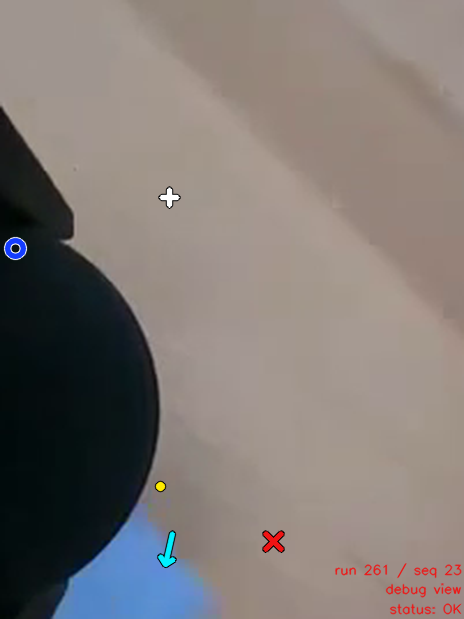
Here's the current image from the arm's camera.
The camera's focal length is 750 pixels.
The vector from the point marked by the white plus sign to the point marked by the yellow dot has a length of 0.08 metres.
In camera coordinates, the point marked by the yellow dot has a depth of 0.22 metres.
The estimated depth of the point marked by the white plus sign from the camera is 0.22 metres.
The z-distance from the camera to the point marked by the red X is 0.23 metres.
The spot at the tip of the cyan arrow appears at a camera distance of 0.19 metres.
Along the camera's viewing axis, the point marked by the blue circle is 0.09 metres out.
